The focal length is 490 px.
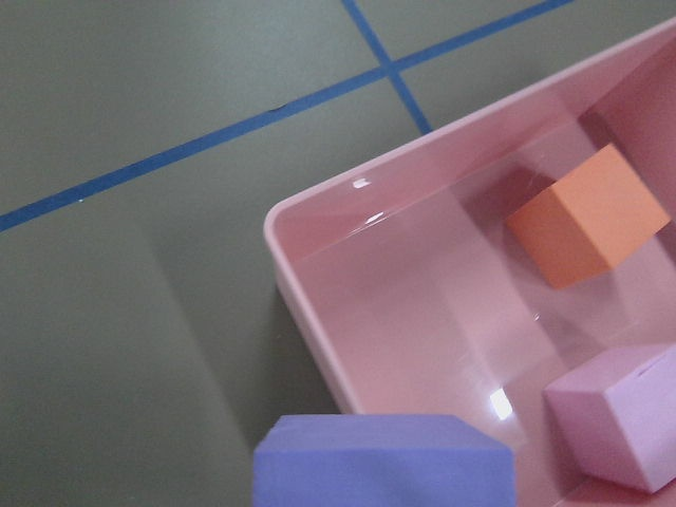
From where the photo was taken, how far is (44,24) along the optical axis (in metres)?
0.349

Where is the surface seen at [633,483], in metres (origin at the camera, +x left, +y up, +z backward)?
(-0.175, -0.135, -0.289)

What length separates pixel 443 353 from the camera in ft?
1.097

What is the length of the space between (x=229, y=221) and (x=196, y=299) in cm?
5.8

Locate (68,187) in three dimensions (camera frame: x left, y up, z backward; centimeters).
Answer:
(17.8, 4.5, -32.3)

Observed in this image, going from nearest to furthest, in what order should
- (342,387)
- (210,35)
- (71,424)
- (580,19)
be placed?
(342,387)
(71,424)
(210,35)
(580,19)

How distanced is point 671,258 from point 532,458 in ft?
0.644

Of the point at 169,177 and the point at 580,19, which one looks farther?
the point at 580,19

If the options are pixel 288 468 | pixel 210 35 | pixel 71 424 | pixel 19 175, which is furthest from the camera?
pixel 210 35

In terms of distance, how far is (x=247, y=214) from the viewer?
1.114 ft

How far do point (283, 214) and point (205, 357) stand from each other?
125mm

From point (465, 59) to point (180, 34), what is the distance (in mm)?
226

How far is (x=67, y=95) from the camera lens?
338 millimetres

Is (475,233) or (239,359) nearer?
(239,359)

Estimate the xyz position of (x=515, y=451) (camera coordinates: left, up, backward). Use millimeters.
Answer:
(-118, -130, -325)

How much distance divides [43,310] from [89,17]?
214 mm

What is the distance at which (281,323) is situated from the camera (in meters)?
0.325

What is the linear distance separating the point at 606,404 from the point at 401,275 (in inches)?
5.75

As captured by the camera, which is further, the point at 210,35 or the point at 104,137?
the point at 210,35

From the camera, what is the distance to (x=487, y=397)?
332mm

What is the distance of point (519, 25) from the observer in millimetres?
423

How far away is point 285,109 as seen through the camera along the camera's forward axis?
36.5cm

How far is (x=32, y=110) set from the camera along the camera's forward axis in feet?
1.088
